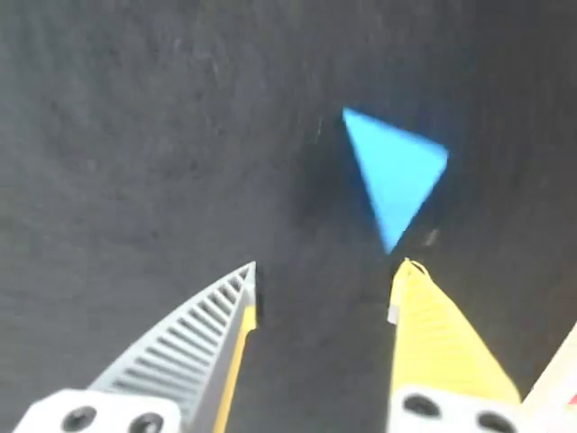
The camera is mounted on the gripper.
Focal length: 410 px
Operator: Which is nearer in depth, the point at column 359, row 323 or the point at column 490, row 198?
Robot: the point at column 490, row 198
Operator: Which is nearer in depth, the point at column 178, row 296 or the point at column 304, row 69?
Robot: the point at column 304, row 69
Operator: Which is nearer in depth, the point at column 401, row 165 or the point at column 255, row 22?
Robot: the point at column 255, row 22
